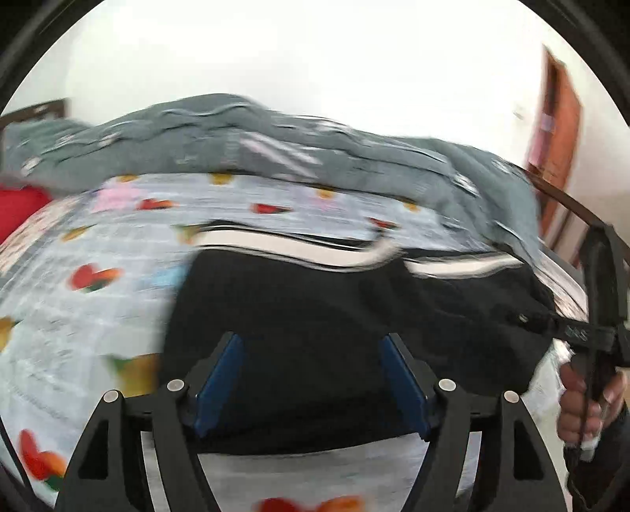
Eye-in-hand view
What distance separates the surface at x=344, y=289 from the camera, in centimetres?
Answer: 25.8 cm.
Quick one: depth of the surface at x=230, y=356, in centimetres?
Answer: 10.0 cm.
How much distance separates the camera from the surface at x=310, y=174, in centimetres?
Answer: 52.2 cm.
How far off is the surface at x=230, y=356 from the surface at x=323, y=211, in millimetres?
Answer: 435 mm.
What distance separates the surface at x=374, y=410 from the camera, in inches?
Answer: 6.4 in.
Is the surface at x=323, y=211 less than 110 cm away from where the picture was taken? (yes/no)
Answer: Yes.
